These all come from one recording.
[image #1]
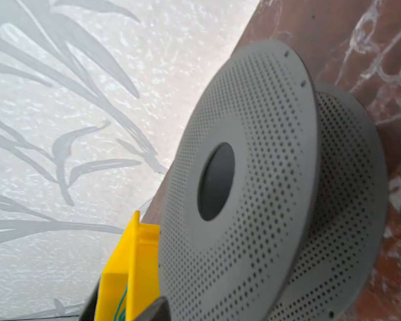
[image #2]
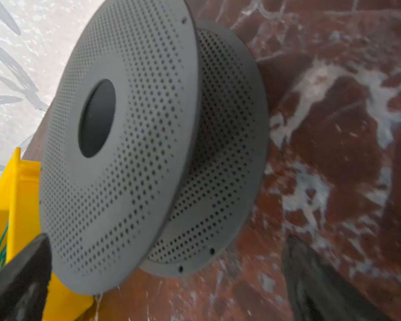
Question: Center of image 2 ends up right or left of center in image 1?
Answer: right

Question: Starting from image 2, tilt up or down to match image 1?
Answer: up

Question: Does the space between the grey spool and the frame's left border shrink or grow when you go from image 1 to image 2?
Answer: shrink

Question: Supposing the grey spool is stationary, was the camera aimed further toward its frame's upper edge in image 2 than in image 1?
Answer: no

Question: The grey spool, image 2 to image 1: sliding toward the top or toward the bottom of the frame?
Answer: toward the bottom

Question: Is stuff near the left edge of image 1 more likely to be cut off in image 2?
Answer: yes

